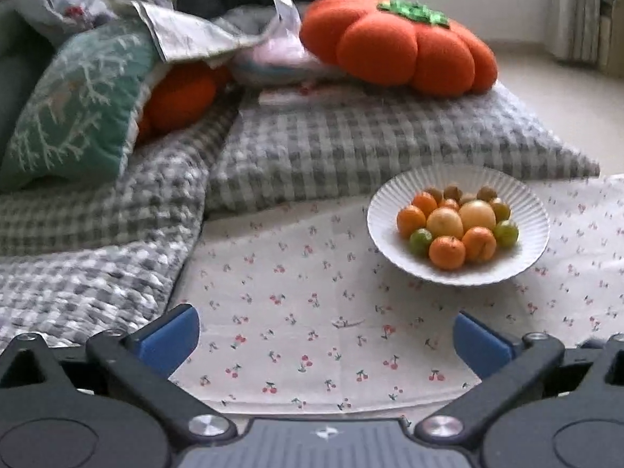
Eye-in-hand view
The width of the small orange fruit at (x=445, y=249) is 3.8 centimeters.
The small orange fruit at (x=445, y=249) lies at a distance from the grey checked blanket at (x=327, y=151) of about 23.8 centimeters.
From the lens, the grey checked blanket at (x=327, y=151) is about 55.0 centimeters away.
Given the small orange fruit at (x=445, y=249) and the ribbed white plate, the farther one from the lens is the ribbed white plate.
